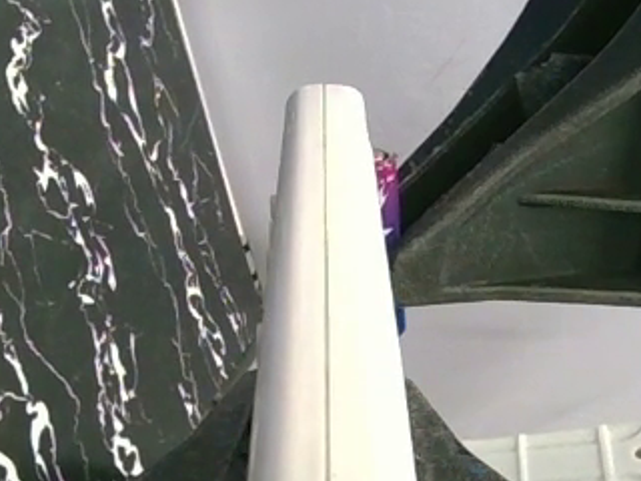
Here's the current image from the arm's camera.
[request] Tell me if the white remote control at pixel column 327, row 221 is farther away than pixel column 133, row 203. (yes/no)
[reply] no
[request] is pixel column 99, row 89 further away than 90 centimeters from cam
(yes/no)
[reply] no
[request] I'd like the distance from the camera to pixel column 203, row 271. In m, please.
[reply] 0.685
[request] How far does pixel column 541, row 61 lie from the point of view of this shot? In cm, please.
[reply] 20.3
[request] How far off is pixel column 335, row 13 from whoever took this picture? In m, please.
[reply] 0.754
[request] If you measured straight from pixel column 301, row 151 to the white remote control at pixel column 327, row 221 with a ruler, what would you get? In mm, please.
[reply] 28
